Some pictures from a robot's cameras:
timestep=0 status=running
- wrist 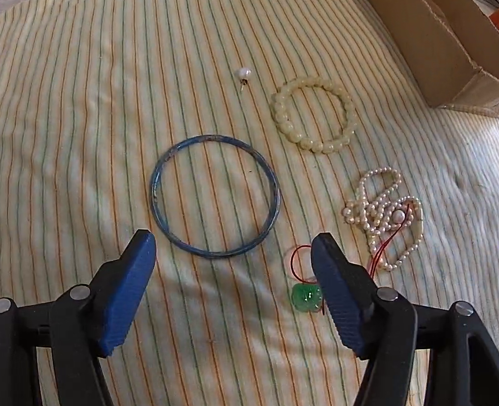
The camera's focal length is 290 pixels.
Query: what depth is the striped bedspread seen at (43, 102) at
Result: ~14.5 cm
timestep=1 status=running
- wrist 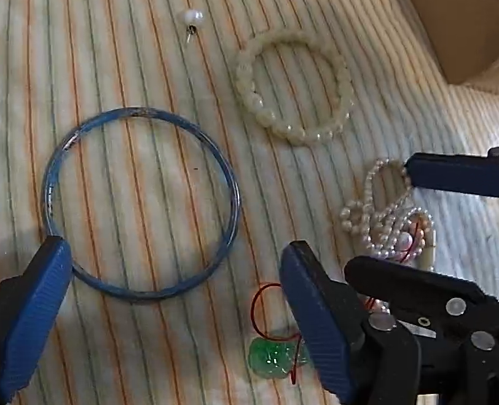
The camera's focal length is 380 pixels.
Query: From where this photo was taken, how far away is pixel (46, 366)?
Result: ~10.5 cm
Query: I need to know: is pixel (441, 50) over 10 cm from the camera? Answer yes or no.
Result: Yes
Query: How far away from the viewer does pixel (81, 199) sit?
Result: ~12.0 cm
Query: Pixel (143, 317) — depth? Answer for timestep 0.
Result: ~13.0 cm
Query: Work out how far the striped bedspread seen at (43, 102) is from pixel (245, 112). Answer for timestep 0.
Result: ~13.6 cm
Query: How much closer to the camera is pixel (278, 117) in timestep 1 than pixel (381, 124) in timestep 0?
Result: 3.4 cm
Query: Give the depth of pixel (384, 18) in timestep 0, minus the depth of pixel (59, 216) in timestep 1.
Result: 11.2 cm
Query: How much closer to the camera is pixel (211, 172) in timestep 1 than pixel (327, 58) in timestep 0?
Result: 5.7 cm
